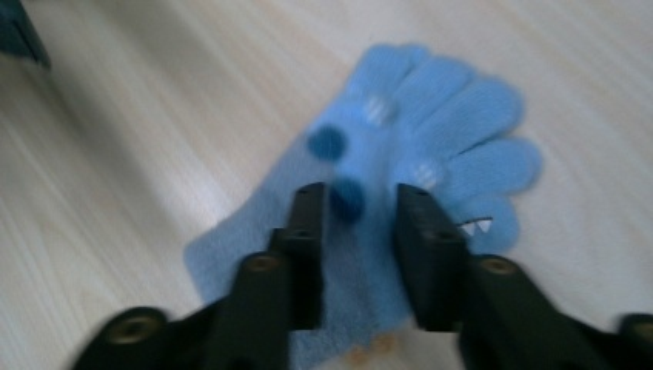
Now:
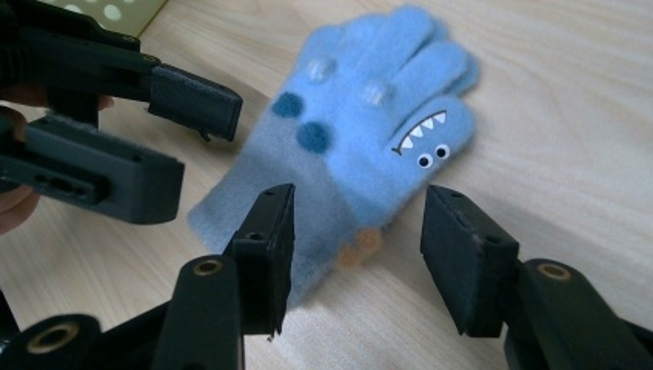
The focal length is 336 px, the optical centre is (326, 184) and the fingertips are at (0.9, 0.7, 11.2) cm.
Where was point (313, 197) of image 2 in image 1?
[339, 273]
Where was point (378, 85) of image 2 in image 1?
[435, 169]
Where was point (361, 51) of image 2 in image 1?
[430, 111]
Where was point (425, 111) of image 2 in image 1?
[472, 212]
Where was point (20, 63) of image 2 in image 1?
out of view
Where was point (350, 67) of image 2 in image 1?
[413, 125]
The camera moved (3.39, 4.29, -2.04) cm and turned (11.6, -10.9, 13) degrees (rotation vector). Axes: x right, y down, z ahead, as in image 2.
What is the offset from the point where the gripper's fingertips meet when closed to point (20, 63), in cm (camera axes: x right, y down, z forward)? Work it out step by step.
Match in image 1: out of view, so can't triangulate
Estimated depth ≈ 12.9 cm
Right of the camera = (x − centre x) × depth ÷ focal length = (20 − 326) × 12.9 ÷ 336 = -11.7 cm
Down from the camera = (y − centre y) × depth ÷ focal length = (63 − 184) × 12.9 ÷ 336 = -4.6 cm
From the fingertips = (right, down, depth) − fingertips = (-11.7, -4.6, 12.9) − (0.9, 0.7, 11.2) = (-12.6, -5.3, 1.7) cm
Between the fingers? no
